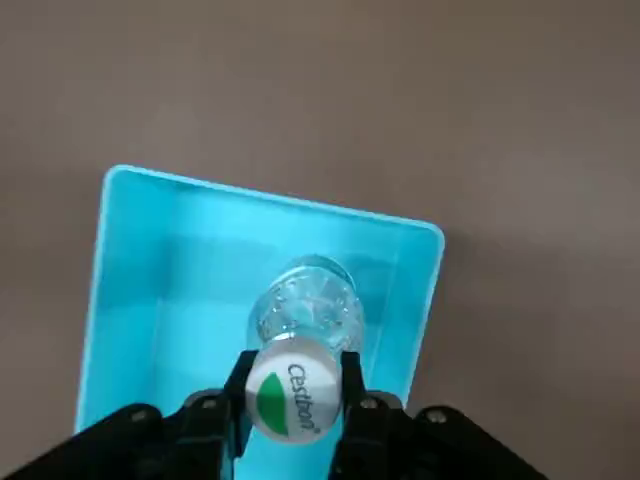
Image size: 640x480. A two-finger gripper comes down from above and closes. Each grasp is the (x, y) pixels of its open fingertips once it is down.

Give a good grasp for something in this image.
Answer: [[245, 210], [251, 172]]

